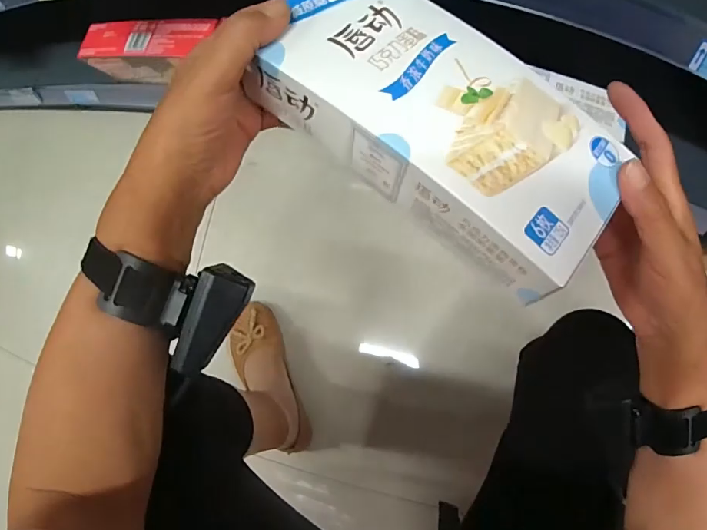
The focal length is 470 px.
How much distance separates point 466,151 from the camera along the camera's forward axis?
0.232 meters

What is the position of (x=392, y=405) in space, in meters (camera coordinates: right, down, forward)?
(0.062, 0.223, 0.728)

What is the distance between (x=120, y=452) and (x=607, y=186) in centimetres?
32.4

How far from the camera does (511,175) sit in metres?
0.230

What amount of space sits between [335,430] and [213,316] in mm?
528

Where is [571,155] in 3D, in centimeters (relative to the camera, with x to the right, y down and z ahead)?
(11.7, -6.3, 23.6)

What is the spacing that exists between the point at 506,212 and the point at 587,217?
48 mm

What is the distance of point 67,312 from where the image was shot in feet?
0.794

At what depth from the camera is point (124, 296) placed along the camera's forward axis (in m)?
0.246

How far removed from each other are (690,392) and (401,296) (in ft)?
1.775

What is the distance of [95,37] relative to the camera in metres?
0.553

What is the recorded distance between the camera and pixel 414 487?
0.722m

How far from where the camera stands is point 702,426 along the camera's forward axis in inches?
9.62

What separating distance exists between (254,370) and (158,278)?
0.493m

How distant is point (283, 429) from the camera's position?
2.123 feet

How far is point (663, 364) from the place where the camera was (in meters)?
0.264

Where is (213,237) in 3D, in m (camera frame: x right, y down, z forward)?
(-0.250, -0.053, 0.819)
